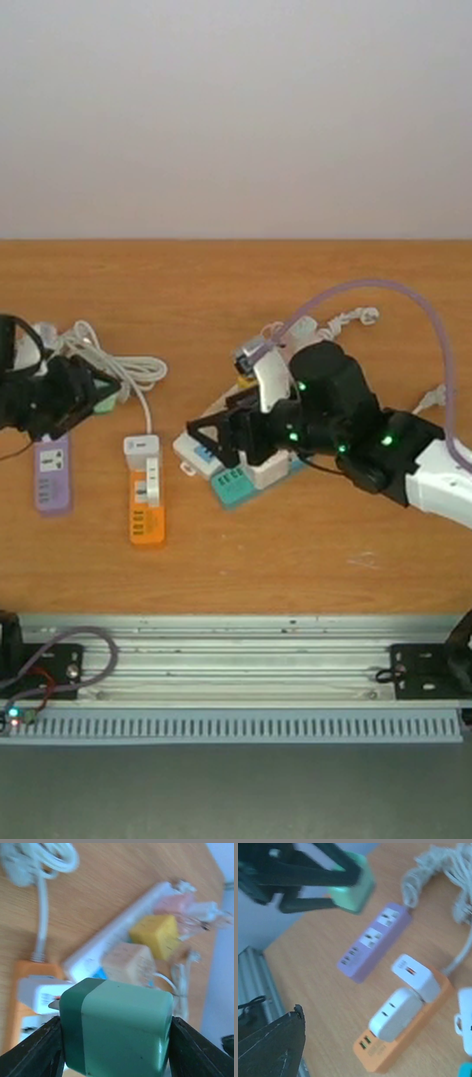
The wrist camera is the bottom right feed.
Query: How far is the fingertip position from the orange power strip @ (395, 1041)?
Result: Roughly 207 millimeters.
